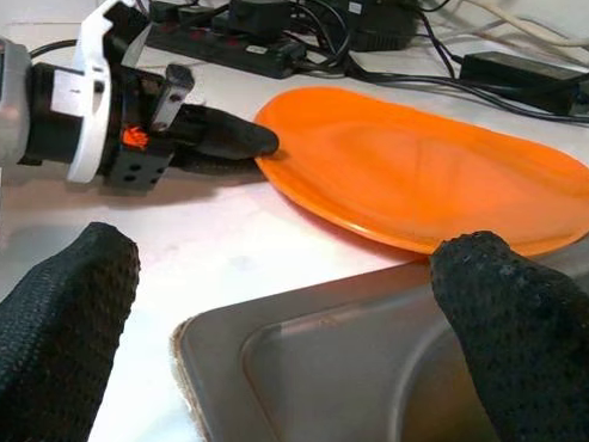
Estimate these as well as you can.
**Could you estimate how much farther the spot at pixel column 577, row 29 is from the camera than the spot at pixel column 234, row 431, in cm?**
37.2 cm

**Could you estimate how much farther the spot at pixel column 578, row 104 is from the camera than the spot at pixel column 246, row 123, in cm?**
18.1 cm

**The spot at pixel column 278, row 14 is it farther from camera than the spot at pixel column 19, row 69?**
Yes

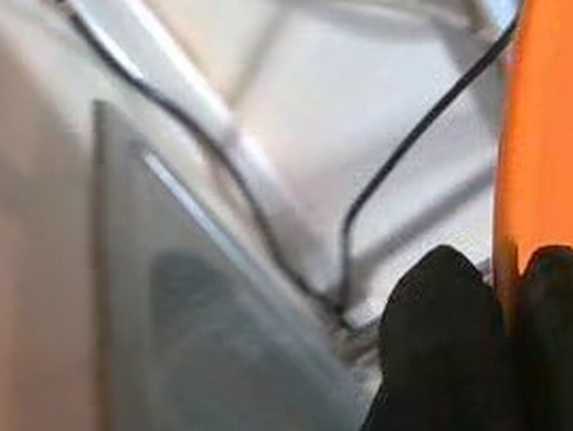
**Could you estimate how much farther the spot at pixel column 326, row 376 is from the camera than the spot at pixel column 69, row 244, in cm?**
22.5 cm

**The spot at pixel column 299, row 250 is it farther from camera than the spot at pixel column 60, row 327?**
Yes

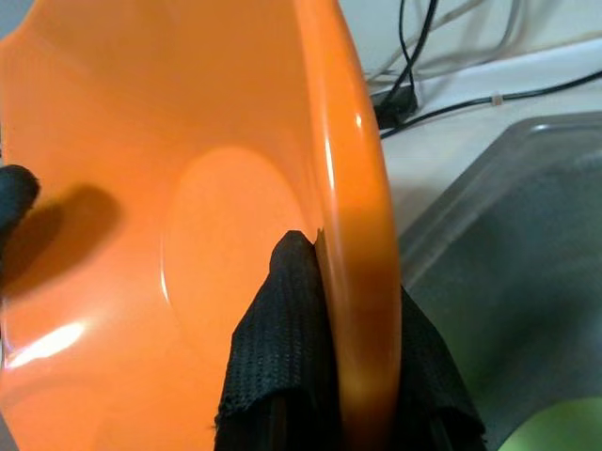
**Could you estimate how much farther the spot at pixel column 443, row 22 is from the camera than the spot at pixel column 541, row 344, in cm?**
10.9 cm

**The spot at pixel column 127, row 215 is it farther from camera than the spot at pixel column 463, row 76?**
No

